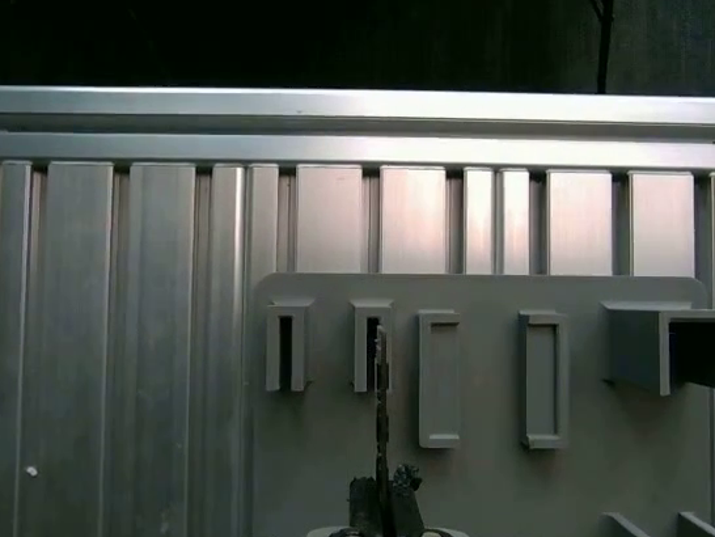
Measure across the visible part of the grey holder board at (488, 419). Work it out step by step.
True span ≈ 21.0 cm
Edges: (252, 417), (709, 422)
Span in the image = √((709 − 252)² + (422 − 417)²) = 457 px
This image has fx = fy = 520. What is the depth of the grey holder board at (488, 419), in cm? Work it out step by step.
Distance = focal length × true span ÷ span in the image = 520 × 21.0 ÷ 457 = 23.9 cm
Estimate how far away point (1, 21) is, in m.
1.061
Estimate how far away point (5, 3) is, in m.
1.062
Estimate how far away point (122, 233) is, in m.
0.244
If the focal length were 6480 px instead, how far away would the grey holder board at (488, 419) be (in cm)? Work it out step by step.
Distance = focal length × true span ÷ span in the image = 6480 × 21.0 ÷ 457 = 297.8 cm
